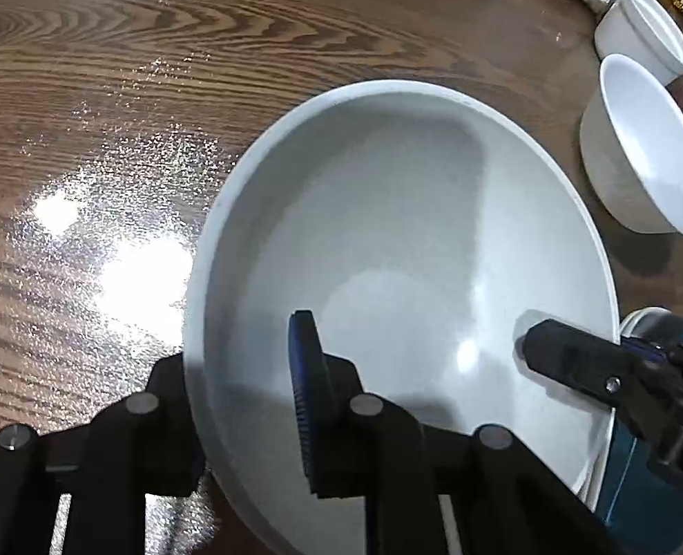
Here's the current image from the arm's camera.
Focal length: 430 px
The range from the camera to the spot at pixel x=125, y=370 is 14 cm.
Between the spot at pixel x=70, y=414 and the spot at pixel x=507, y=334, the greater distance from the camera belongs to the spot at pixel x=507, y=334.
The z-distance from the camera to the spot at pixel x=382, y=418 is 8 cm.
